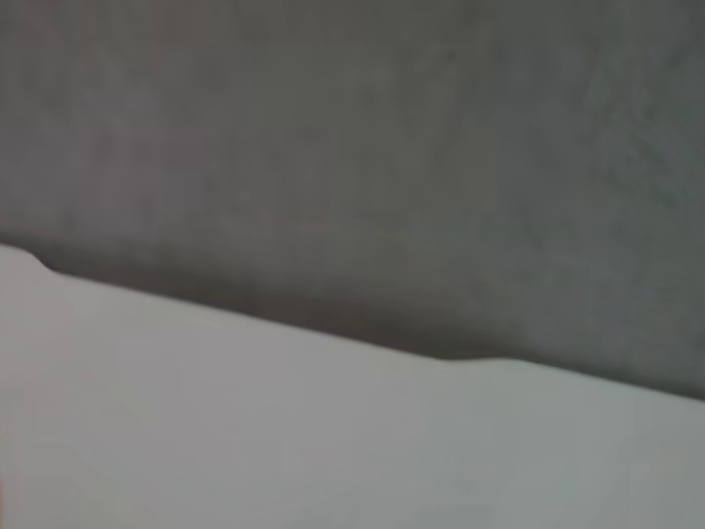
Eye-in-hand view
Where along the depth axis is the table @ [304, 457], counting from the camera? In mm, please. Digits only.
440
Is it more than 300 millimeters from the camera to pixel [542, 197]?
yes
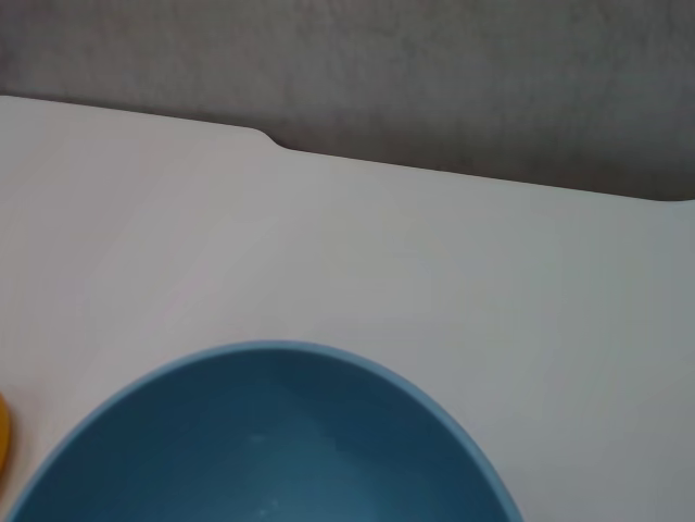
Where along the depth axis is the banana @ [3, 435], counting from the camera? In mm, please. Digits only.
384
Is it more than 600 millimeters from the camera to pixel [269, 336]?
no
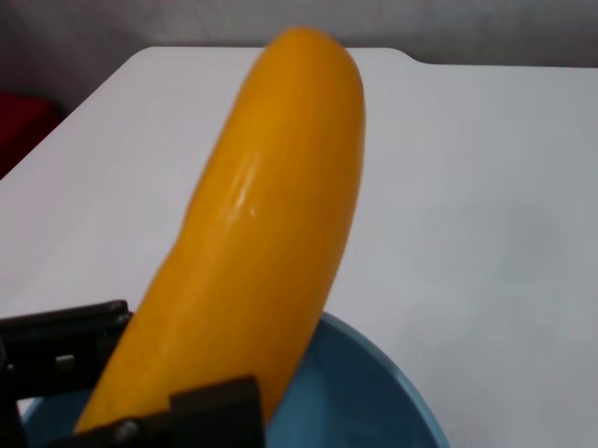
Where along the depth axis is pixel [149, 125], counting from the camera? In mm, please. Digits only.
627
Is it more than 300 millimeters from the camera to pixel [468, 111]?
yes
